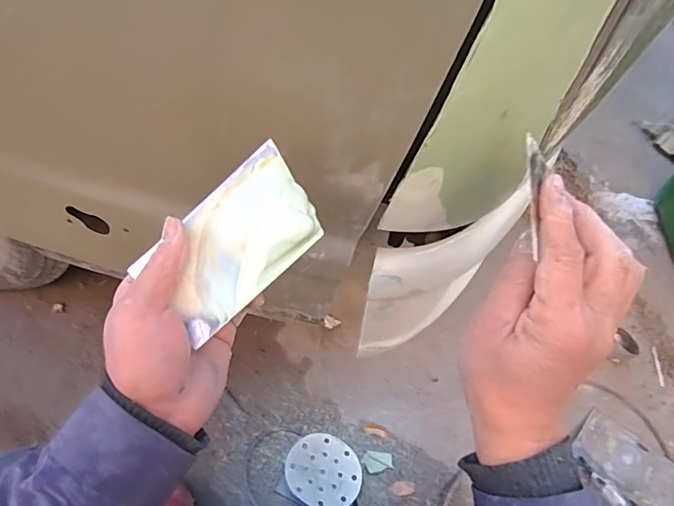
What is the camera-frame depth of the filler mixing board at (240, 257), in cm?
32.1
